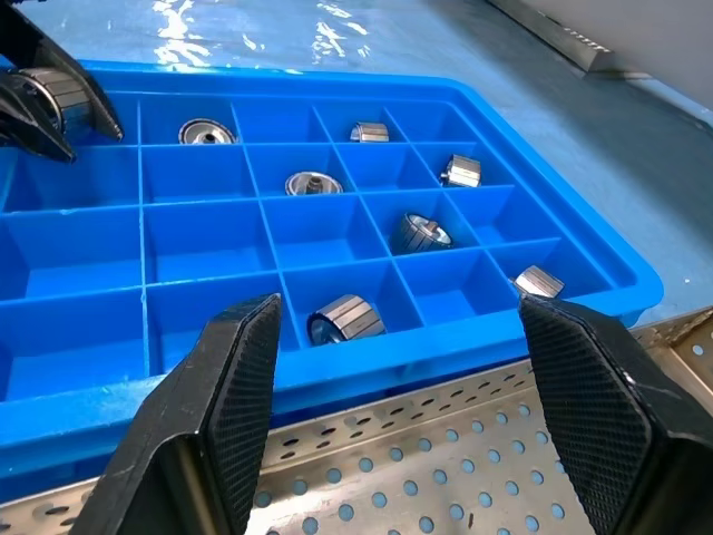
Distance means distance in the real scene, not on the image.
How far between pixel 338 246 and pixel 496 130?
0.142 m

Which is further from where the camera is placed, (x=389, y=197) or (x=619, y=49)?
(x=619, y=49)

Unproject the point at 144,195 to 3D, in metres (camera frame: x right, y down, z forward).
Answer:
(-0.102, -0.036, 0.214)

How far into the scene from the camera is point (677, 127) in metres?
0.528

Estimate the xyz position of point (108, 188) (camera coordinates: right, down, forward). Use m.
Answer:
(-0.126, -0.042, 0.226)

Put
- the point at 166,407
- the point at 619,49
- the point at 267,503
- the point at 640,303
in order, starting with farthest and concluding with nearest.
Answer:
the point at 619,49, the point at 640,303, the point at 267,503, the point at 166,407

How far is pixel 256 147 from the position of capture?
0.801 ft

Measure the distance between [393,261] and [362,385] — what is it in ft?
0.236

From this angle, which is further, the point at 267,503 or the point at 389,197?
the point at 389,197

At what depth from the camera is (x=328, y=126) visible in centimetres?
29.9

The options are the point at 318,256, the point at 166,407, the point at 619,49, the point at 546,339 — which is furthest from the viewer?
the point at 619,49

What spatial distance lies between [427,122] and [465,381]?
0.713 feet

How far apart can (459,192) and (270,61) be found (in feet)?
0.852

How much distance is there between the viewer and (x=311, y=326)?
7.58 inches

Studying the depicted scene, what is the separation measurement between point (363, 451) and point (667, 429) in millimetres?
138

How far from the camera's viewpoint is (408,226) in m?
0.240

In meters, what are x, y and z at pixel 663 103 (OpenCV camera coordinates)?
(0.417, -0.223, 0.582)

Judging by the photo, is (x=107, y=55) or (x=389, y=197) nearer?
(x=389, y=197)

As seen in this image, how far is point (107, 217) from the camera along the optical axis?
19.2 cm

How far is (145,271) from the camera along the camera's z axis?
182 mm

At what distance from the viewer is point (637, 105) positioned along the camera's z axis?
55.6 centimetres

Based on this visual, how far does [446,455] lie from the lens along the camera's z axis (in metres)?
0.187
